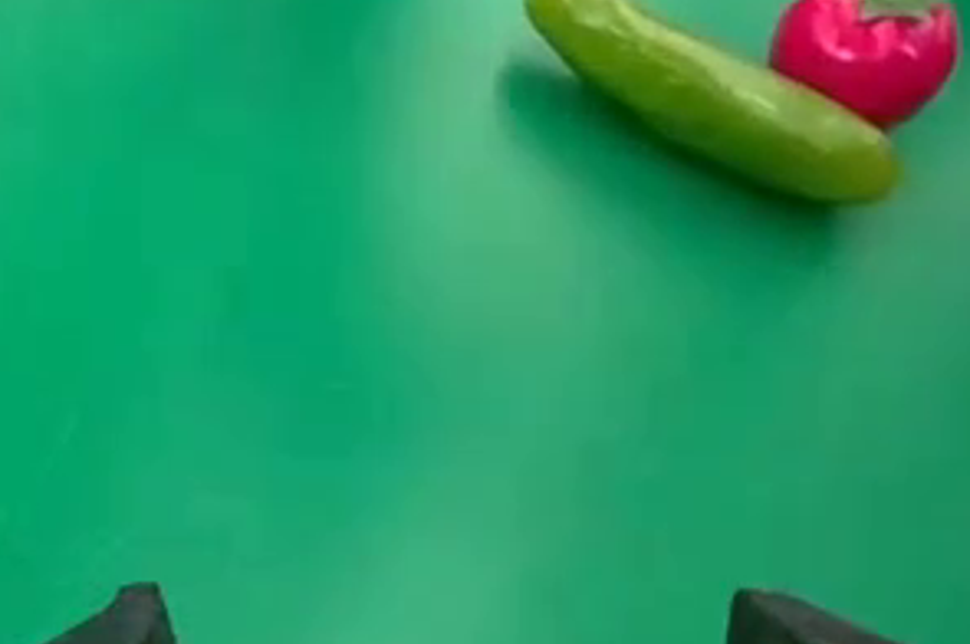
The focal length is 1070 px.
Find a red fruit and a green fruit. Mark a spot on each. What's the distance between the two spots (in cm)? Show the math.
Red fruit: at (866, 31), depth ≈ 40.2 cm
Green fruit: at (715, 103), depth ≈ 40.2 cm
Difference in the image plane ≈ 6.4 cm
Depth difference = 40.2 − 40.2 = 0.0 cm
Straight-line distance = √(difference in the image plane² + depth difference²) = √(6.4² + 0.0²) = 6.4 cm
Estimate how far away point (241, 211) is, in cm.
38.6
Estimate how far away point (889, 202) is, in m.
0.440
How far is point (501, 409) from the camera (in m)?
0.361
